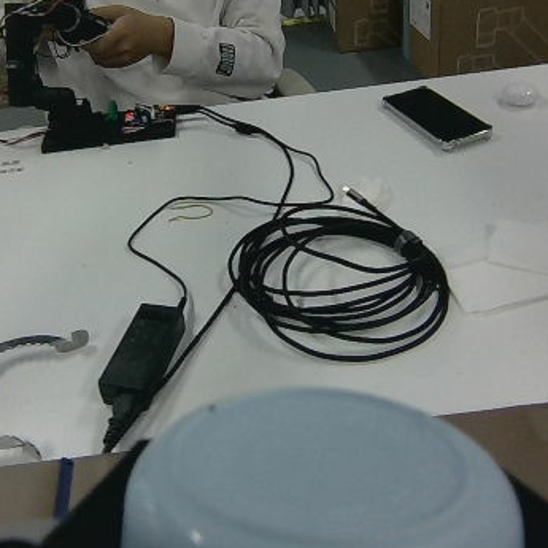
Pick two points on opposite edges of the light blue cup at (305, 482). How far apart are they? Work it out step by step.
Real size: about 6.0 cm
Edges: (129, 482), (507, 482)
Apparent size = 507 - 129 = 378 px
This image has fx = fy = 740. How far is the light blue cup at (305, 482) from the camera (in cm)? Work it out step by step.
Distance = focal length * real size / apparent size = 740 * 6.0 / 378 = 11.7 cm
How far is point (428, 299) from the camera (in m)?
0.73
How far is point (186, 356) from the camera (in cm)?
70.0
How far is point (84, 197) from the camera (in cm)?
94.9
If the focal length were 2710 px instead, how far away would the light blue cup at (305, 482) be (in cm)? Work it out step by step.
Distance = focal length * real size / apparent size = 2710 * 6.0 / 378 = 43.0 cm
